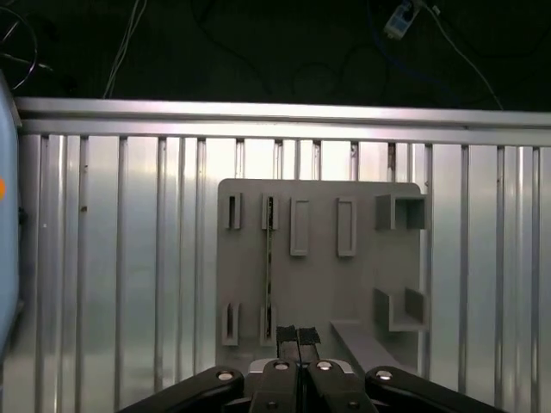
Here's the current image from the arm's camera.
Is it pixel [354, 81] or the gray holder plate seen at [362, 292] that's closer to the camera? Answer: The gray holder plate seen at [362, 292].
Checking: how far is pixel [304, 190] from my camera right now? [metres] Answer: 0.344 metres.
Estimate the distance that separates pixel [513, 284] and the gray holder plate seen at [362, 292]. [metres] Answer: 0.167 metres.
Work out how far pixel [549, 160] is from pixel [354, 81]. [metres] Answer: 0.912 metres.
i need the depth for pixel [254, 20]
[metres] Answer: 1.174 metres.
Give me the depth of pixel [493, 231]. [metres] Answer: 0.361 metres.
